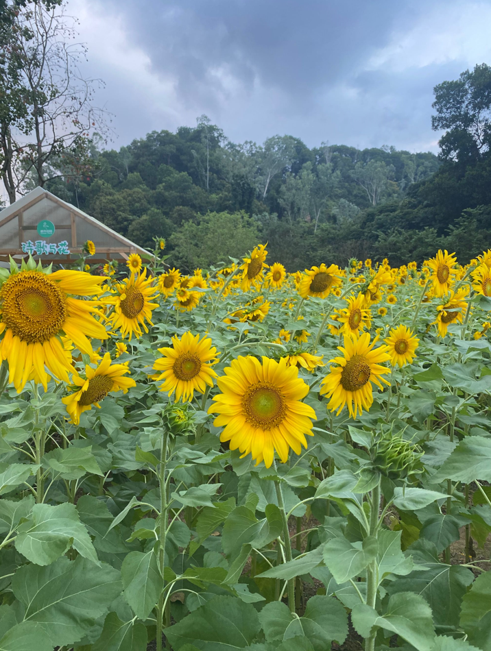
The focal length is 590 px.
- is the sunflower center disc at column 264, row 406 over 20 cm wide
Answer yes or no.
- no
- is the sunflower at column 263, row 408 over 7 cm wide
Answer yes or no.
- yes
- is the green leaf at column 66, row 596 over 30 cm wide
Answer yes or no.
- no
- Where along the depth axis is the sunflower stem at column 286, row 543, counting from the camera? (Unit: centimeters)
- 100 cm
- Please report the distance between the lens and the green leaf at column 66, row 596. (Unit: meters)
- 0.90 m
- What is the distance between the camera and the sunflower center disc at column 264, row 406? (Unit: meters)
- 1.05 m
